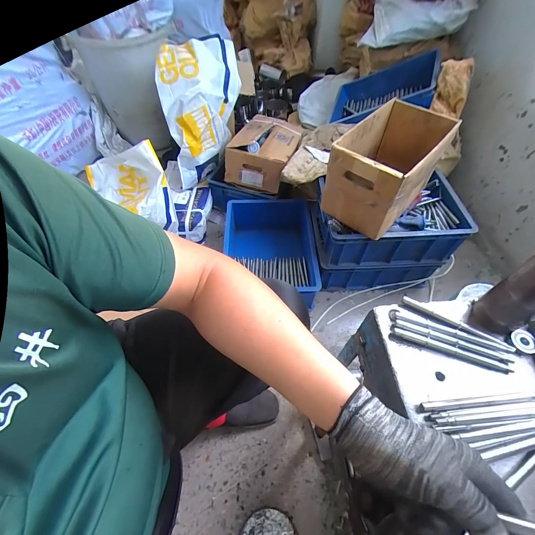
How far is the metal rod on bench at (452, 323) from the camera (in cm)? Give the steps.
Edge pixels: (402, 299), (514, 350)
Physical size ≈ 18.8 cm
Apparent size = sqrt((514 - 402)^2 + (350 - 299)^2) = 123 px
Focal length ≈ 280 px
Distance = focal length * physical size / apparent size = 280 * 18.8 / 123 = 42.8 cm
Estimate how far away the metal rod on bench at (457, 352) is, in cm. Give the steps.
Edge pixels: (391, 330), (512, 372)
Physical size ≈ 18.8 cm
Apparent size = sqrt((512 - 391)^2 + (372 - 330)^2) = 128 px
Distance = focal length * physical size / apparent size = 280 * 18.8 / 128 = 41.1 cm
